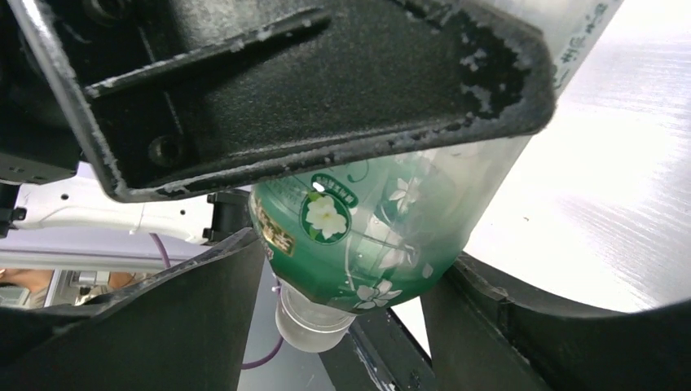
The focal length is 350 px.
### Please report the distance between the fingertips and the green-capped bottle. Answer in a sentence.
I estimate 7.4cm.

